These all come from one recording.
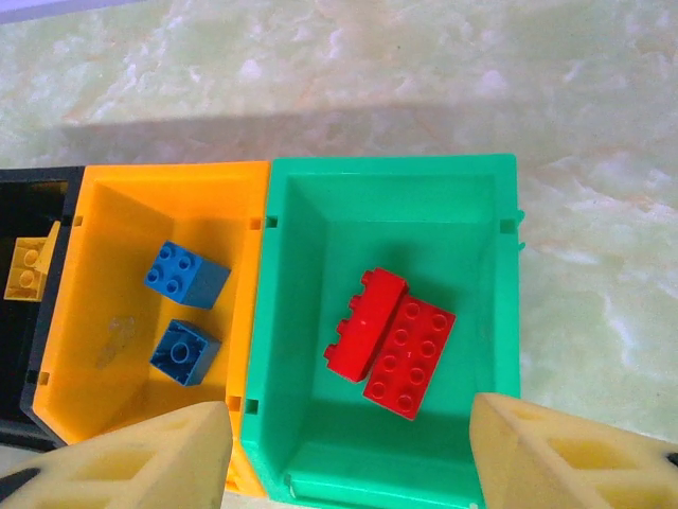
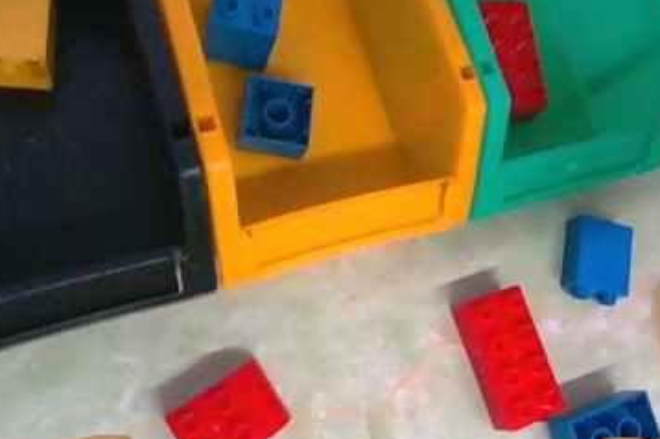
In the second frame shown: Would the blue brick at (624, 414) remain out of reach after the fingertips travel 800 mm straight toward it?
no
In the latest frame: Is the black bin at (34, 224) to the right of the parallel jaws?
no
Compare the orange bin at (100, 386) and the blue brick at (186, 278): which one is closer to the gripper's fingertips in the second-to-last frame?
the blue brick
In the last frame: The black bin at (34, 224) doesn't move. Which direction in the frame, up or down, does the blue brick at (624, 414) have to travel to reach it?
up
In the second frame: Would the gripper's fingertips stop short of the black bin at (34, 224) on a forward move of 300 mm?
no
